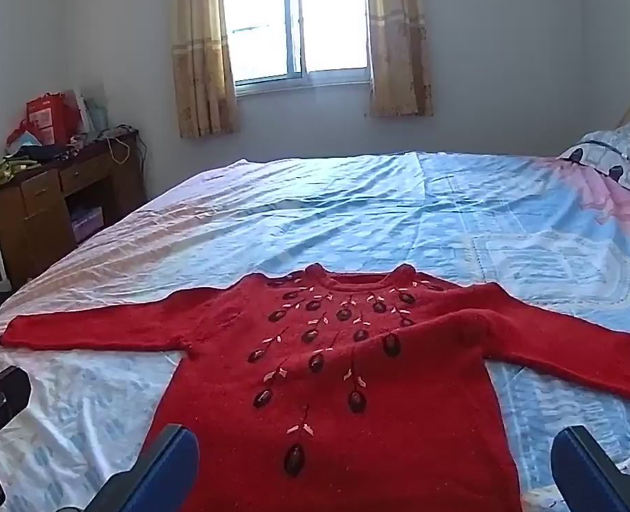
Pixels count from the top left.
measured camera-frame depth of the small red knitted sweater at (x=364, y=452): 338 millimeters
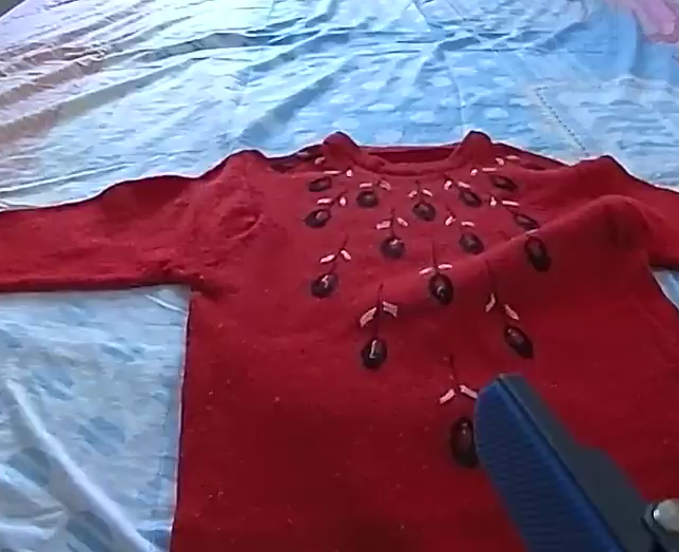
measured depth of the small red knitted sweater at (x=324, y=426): 364 millimeters
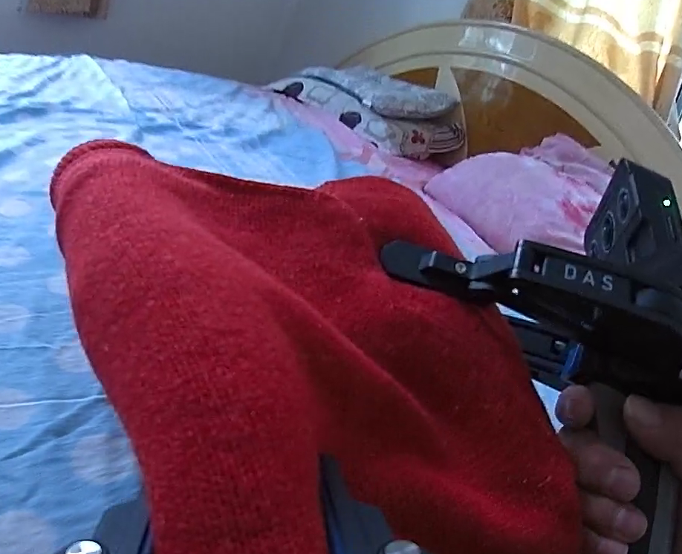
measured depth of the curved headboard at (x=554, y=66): 1091 millimeters
